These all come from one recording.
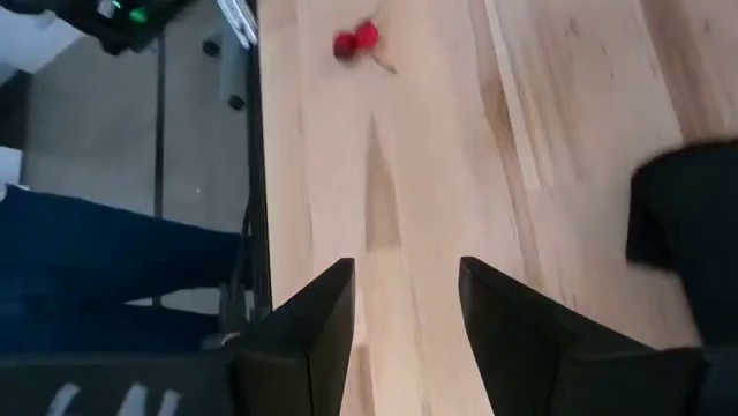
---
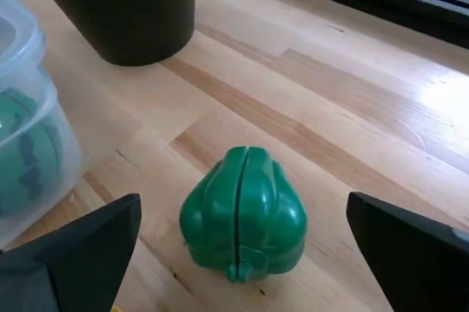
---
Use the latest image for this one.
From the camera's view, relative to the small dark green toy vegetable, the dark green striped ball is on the left.
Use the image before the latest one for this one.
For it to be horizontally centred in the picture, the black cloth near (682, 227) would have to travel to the left.
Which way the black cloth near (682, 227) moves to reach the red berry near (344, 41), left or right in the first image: left.
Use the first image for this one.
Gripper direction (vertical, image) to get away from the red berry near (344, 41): down.
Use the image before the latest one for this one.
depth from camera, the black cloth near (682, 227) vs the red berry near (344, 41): closer
